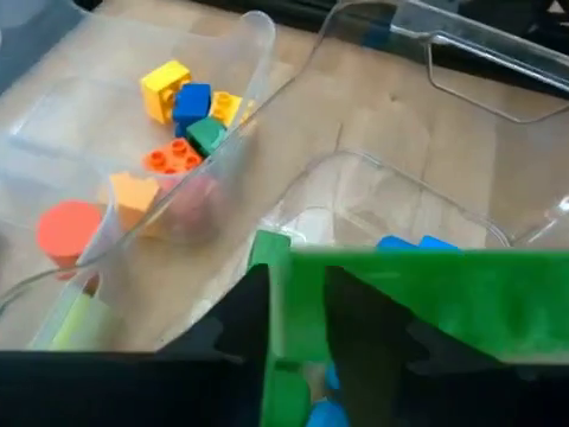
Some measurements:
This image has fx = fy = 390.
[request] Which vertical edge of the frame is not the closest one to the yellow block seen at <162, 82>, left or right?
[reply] Right
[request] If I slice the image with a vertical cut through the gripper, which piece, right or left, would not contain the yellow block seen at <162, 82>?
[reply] Right
